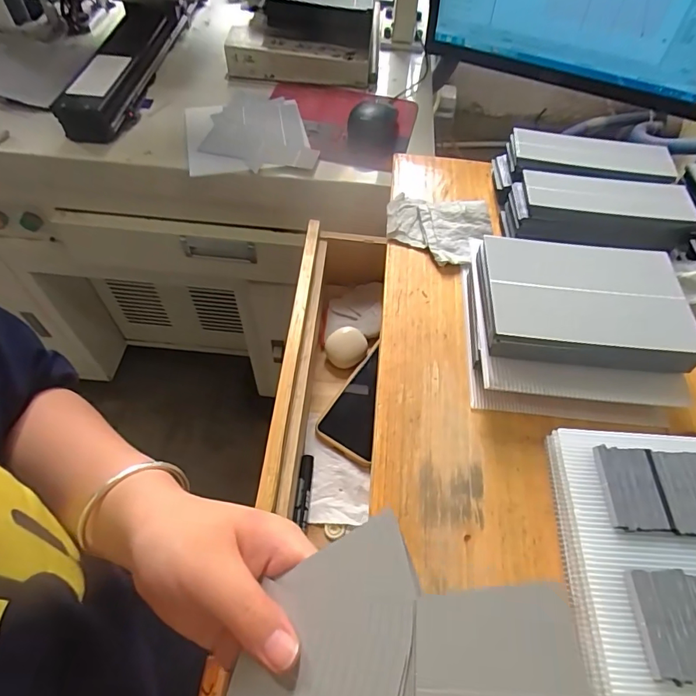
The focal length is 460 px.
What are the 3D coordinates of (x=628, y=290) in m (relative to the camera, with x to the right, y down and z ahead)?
(0.220, -0.045, 0.362)

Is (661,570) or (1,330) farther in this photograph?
(1,330)

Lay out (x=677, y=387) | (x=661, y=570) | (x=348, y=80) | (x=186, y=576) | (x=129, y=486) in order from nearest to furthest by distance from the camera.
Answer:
(x=186, y=576), (x=129, y=486), (x=661, y=570), (x=677, y=387), (x=348, y=80)

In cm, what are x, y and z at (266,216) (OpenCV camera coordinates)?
(-11.5, -18.6, 65.2)

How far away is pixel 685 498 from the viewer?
295 mm

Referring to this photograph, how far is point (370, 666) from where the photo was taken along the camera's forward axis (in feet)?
0.530

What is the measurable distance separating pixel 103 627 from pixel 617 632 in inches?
11.03

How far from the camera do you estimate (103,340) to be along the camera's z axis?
1161mm

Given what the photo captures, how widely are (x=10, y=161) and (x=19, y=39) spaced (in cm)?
27.7

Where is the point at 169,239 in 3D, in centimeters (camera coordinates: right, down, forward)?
(-26.3, -16.0, 68.1)

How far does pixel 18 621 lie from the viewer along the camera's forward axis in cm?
19.7

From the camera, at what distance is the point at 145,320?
1.111 metres

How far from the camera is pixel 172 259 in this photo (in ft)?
2.362

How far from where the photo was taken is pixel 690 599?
0.261m

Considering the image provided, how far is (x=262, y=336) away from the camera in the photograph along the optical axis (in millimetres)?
904

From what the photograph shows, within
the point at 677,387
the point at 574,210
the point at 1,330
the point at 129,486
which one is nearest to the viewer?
the point at 129,486

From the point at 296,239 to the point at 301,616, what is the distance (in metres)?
0.567

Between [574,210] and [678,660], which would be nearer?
[678,660]

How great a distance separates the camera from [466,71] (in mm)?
1659

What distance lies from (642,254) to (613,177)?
0.105 meters

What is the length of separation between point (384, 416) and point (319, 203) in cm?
37.4

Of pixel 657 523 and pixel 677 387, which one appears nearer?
pixel 657 523

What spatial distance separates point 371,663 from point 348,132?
2.116 feet
